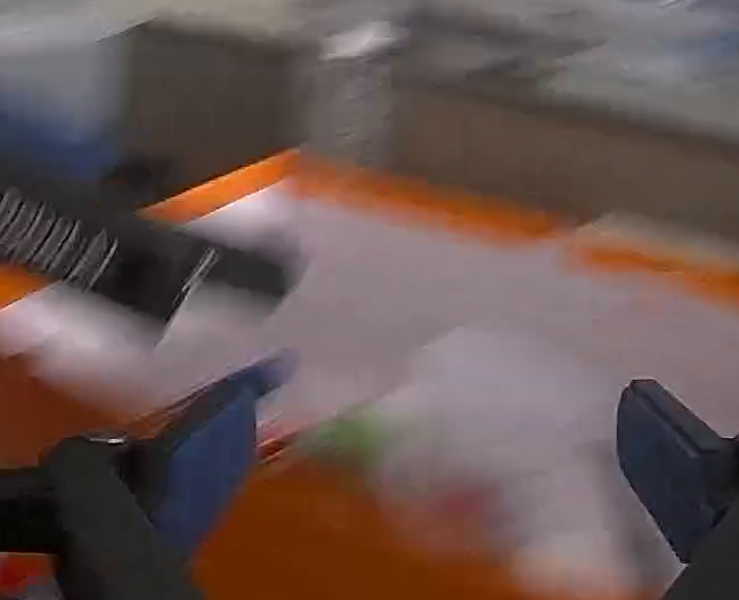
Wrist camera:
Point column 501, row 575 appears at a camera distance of 0.169 m.
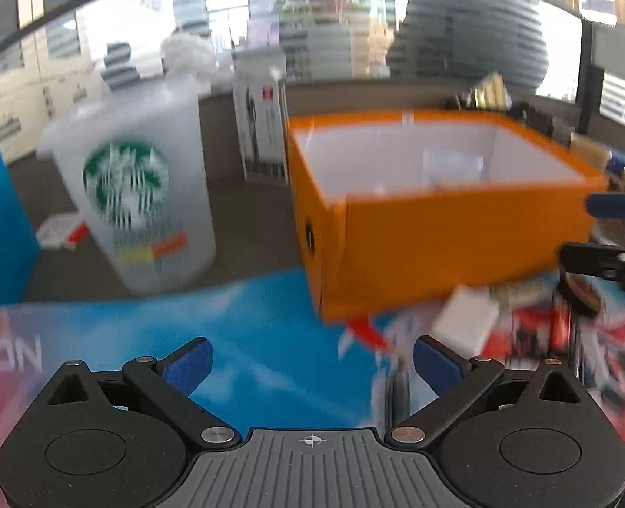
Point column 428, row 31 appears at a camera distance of 0.388 m.
